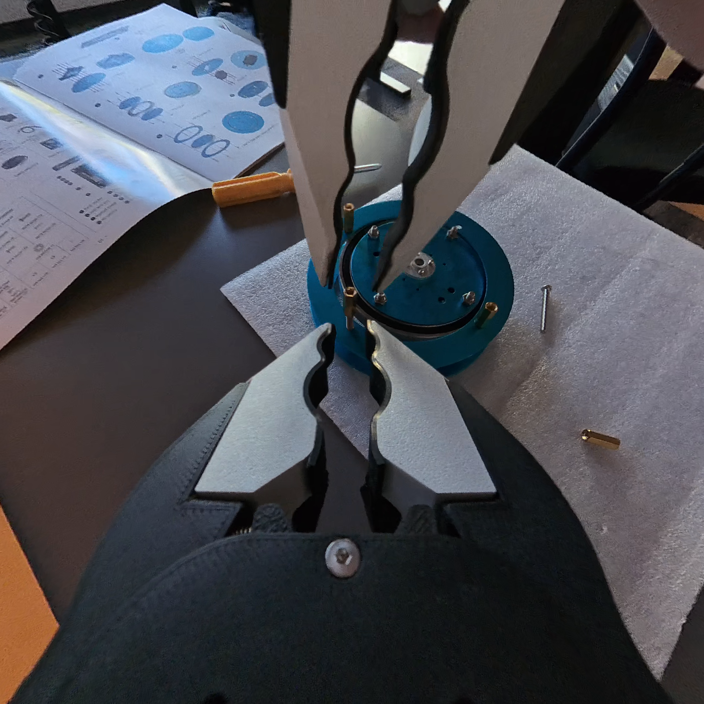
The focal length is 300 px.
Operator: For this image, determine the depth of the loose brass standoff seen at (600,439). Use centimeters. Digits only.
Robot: 15.3
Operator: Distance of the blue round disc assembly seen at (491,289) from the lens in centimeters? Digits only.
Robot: 16.9
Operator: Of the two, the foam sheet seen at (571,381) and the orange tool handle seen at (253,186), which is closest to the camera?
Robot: foam sheet
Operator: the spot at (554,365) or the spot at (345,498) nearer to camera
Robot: spot at (345,498)
